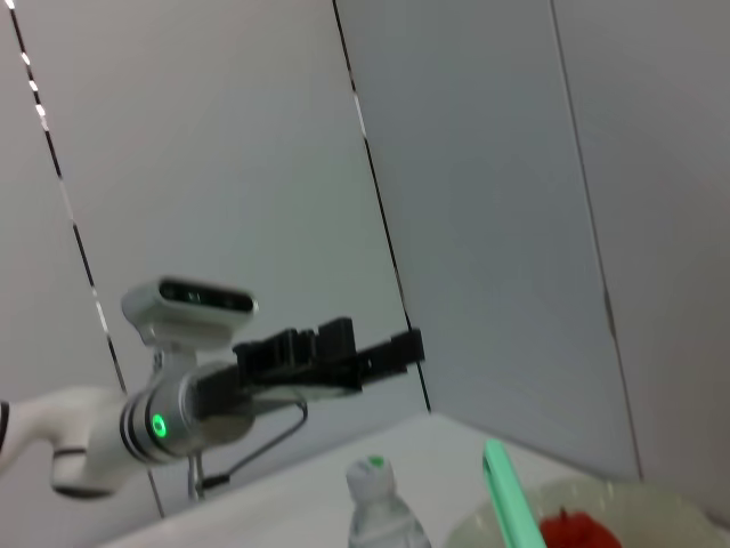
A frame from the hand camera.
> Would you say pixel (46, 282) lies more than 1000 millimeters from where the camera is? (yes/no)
no
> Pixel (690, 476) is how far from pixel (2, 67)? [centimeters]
Measured in 3D, the distance from pixel (2, 67) to pixel (690, 476) is 87.7 centimeters.
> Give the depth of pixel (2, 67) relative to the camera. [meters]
Looking through the camera, pixel (2, 67) is about 0.838 meters away.
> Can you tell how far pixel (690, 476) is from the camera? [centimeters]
Pixel (690, 476) lies at roughly 64.0 centimeters from the camera.
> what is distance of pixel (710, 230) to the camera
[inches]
Measured from the camera, pixel (710, 230) is 21.7 inches away.
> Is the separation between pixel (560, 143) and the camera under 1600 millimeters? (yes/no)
yes
